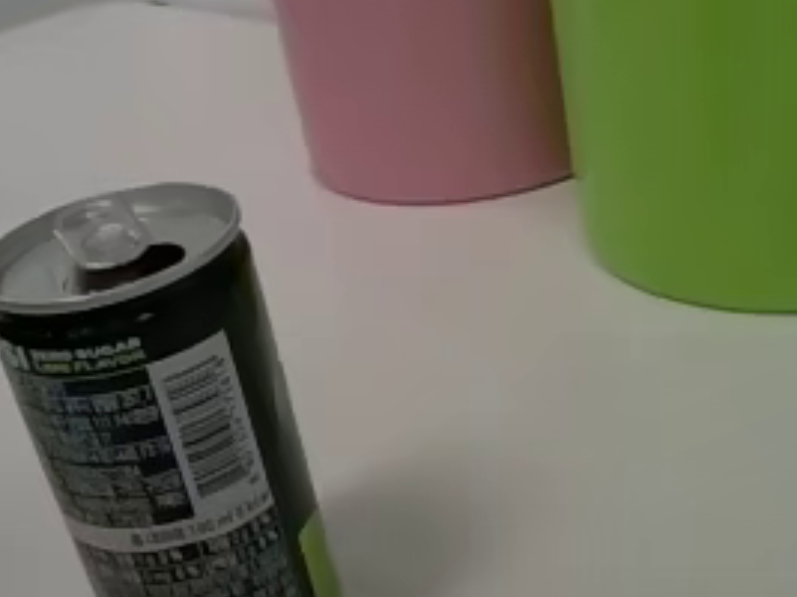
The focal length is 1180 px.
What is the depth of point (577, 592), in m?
0.271
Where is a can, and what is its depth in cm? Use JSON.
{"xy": [171, 440], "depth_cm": 22.1}
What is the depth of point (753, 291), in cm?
35.8
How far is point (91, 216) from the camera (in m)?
0.240
